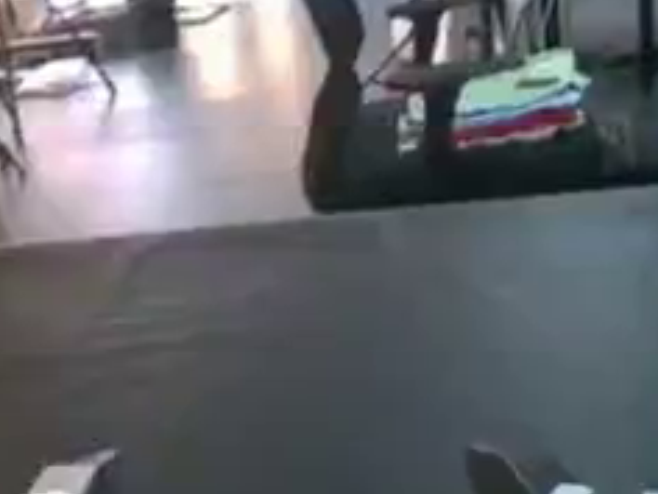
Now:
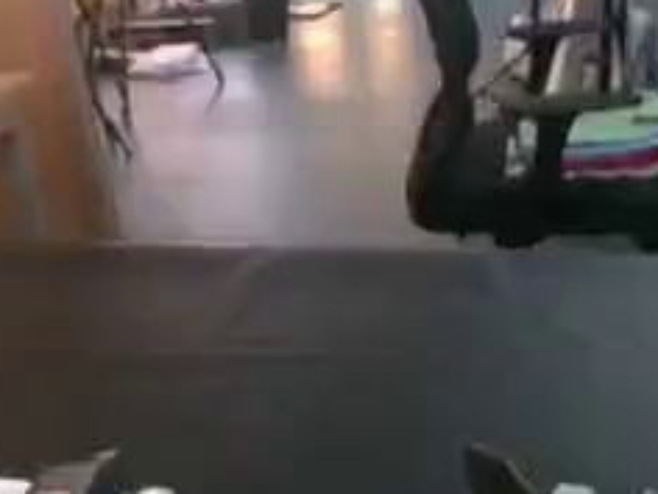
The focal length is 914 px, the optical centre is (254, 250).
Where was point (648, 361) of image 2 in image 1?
[552, 302]
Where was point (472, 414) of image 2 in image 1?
[373, 378]
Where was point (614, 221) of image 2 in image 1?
[511, 189]
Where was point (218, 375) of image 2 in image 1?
[98, 370]
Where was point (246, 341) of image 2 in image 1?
[128, 332]
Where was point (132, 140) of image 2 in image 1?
[25, 160]
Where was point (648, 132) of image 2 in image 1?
[534, 96]
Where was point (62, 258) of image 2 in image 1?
out of view
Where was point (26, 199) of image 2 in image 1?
out of view
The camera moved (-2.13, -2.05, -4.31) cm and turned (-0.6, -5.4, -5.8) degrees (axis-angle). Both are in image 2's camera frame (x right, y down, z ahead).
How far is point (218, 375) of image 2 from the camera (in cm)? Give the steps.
Same point in image 1: (98, 370)
Lens distortion: small
Without the rotation = (98, 370) rotated by (0.6, 5.4, 5.8) degrees = (175, 347)
Parallax in x = 175 - 218 = -43 px
Pixels from centre = 175 - 254 = -79 px
Depth = (focal length * move right - pixels from centre * move ahead) / parallax = (914 * (-2.13) - (-79) * (-4.31)) / (-43) = (-1946.82 - 340.49) / (-43) = -2287.31 / (-43) = 53.2 cm
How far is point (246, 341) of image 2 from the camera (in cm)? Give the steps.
Same point in image 1: (128, 332)
Lens distortion: small
Without the rotation = (128, 332) rotated by (0.6, 5.4, 5.8) degrees = (208, 313)
Parallax in x = 208 - 246 = -38 px
Pixels from centre = 208 - 254 = -46 px
Depth = (focal length * move right - pixels from centre * move ahead) / parallax = (914 * (-2.13) - (-46) * (-4.31)) / (-38) = (-1946.82 - 198.26) / (-38) = -2145.08 / (-38) = 56.4 cm
